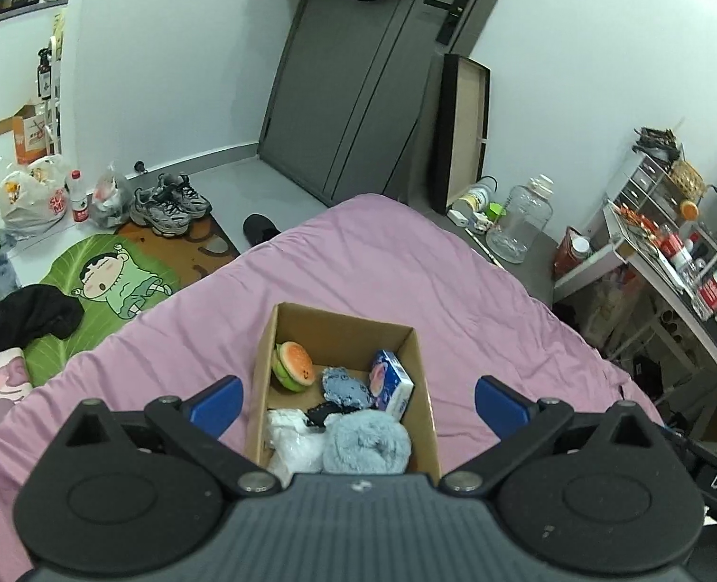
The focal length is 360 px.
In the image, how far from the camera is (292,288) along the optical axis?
483 millimetres

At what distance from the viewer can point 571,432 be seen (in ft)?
0.255

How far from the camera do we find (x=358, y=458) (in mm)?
283

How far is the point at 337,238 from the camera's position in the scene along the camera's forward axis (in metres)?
0.591

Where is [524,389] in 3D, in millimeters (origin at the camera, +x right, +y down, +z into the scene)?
(256, 152, 487)

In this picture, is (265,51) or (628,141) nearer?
(628,141)

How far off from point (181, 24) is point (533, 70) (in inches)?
45.75

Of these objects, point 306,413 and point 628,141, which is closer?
point 306,413

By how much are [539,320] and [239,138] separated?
145.9 centimetres

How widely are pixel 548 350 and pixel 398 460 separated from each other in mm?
419

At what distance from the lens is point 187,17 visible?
0.821m

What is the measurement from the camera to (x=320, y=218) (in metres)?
0.628

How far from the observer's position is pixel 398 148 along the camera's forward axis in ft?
4.058

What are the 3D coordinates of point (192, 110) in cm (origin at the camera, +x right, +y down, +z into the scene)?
(-65.2, -71.1, 114.5)

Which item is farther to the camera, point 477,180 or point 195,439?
point 477,180

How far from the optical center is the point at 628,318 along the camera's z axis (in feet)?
2.752

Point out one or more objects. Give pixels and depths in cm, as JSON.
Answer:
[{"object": "open cardboard box", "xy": [412, 353], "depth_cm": 37.0}, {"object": "pink bed", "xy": [388, 263], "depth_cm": 59.0}, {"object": "burger plush", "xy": [294, 365], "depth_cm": 35.1}, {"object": "cartoon mat", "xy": [113, 282], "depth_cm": 87.2}, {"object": "tissue pack", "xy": [392, 388], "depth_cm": 34.4}, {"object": "fluffy light-blue roll", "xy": [367, 445], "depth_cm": 29.4}]

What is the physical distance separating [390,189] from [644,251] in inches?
38.09
